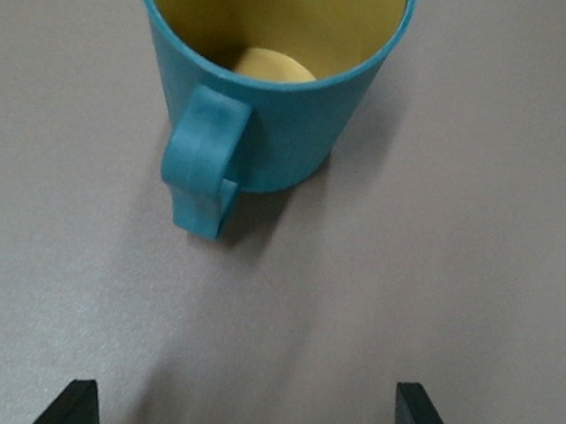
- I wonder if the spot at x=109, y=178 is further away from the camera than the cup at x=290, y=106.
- yes
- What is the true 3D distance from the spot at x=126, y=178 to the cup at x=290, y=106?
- 0.104 metres
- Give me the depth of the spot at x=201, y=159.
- 0.138 metres
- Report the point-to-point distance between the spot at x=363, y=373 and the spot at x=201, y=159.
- 0.119 metres
